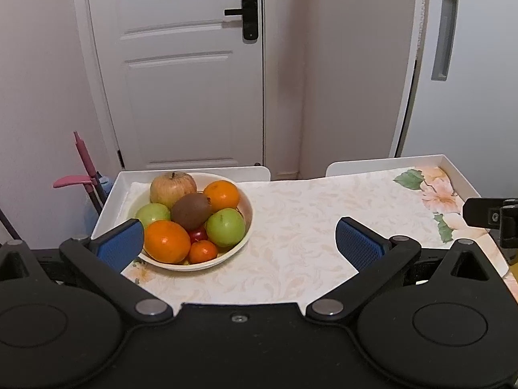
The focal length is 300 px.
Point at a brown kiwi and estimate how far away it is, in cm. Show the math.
Position in the image: (191, 211)
Opposite edges: (181, 198), (201, 226)
Span in the image = √((201 − 181)² + (226 − 198)²) = 34 px
Actual span ≈ 4.6 cm
Depth = focal length × actual span ÷ span in the image = 300 × 4.6 ÷ 34 = 40.6 cm
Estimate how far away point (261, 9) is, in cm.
115.0
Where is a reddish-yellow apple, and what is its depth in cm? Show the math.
Position in the image: (173, 188)
Opposite edges: (150, 201), (191, 175)
Span in the image = √((191 − 150)² + (201 − 175)²) = 49 px
Actual span ≈ 7.5 cm
Depth = focal length × actual span ÷ span in the image = 300 × 7.5 ÷ 49 = 45.9 cm
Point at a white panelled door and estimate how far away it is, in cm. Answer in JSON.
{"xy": [180, 36], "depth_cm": 120.0}
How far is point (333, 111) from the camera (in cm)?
98.1
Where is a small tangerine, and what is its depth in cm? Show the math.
Position in the image: (203, 251)
Opposite edges: (188, 254), (217, 248)
Span in the image = √((217 − 188)² + (254 − 248)²) = 30 px
Actual span ≈ 3.9 cm
Depth = focal length × actual span ÷ span in the image = 300 × 3.9 ÷ 30 = 39.0 cm
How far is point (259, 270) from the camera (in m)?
0.379
